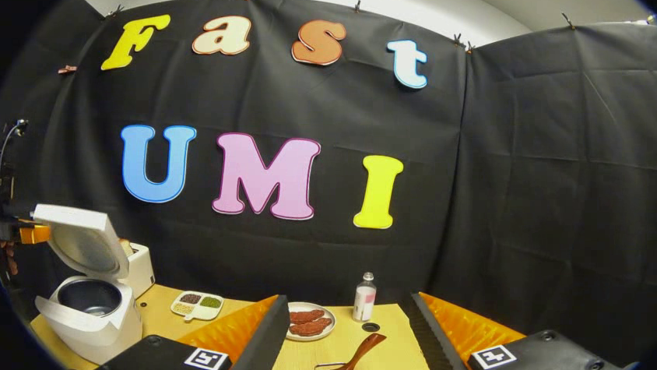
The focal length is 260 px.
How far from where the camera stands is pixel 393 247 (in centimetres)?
93.6

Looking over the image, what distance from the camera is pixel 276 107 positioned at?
833 mm

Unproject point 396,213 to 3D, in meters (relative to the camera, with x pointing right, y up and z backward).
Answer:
(0.262, -0.127, -0.931)

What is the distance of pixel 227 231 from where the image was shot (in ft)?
2.711

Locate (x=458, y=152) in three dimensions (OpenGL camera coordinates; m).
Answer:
(0.568, 0.165, -0.979)

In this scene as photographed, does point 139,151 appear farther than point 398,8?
No

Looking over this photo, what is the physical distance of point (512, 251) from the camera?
2.210ft

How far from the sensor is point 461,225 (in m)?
0.909

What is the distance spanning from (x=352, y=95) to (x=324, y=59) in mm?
198

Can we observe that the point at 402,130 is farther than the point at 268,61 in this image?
Yes

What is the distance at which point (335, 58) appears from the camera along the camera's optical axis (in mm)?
857

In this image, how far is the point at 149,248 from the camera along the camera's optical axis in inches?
29.87

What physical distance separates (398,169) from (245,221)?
1.980 ft

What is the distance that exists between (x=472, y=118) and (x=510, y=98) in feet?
0.684

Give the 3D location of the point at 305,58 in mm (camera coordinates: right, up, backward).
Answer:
(-97, 546, -836)

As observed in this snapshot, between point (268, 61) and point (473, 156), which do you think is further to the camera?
point (473, 156)

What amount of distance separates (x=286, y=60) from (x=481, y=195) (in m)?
0.959

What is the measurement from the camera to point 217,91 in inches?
31.09

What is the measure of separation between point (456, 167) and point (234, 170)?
0.887 metres

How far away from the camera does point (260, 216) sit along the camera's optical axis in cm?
84.5

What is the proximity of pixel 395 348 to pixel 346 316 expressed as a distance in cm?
21.5
